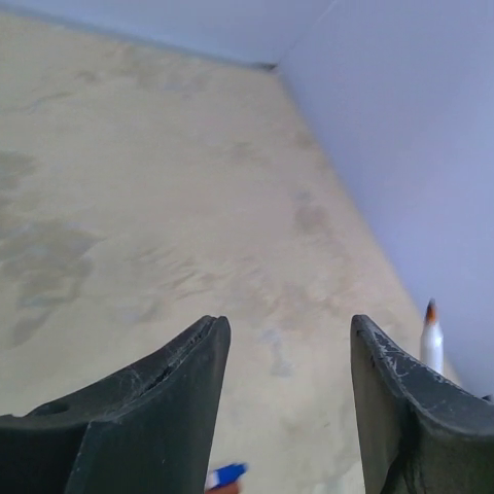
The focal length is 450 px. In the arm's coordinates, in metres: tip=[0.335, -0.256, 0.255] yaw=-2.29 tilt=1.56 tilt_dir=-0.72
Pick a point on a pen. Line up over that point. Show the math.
Pen: at (220, 473)
Going straight down, the gripper lands at: (54, 474)
Offset right in the image ≈ 0.121 m
Offset up in the image ≈ 0.020 m
Image right, in the arm's axes = (cos(yaw), sin(yaw)) = (cos(-2.29), sin(-2.29)) = (-0.659, -0.752)
Image up, in the arm's axes = (-sin(yaw), cos(yaw)) = (0.752, -0.659)
Move = offset right × image right + offset up × image up = 0.121 × (-0.659, -0.752) + 0.020 × (0.752, -0.659) = (-0.065, -0.104) m
New position = tip + move = (0.335, -0.256) + (-0.065, -0.104) = (0.270, -0.360) m
Distance to move = √((-0.065)² + (-0.104)²) = 0.123 m
Lined up before the move (within 0.02 m)? 0.123 ≥ 0.02, so no
